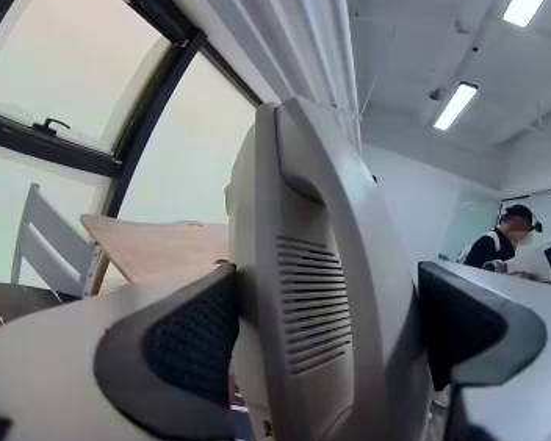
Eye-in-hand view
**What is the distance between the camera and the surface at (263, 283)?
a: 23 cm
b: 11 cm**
b

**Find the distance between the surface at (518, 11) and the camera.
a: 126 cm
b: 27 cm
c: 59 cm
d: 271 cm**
c

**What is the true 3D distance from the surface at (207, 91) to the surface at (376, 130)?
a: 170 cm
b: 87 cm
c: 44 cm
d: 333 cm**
d

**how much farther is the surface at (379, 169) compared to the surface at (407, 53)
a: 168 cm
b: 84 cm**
a

